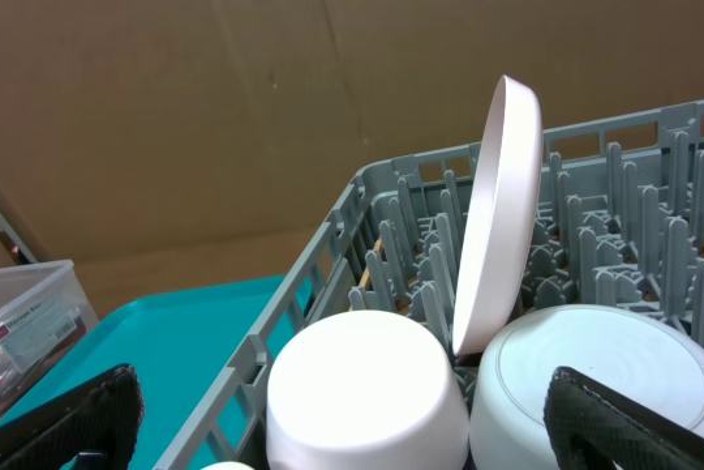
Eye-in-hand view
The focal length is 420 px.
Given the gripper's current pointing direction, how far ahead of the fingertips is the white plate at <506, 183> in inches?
Roughly 4.9 inches
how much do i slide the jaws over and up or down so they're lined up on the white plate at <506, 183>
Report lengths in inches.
Right 3.1 inches and up 0.3 inches
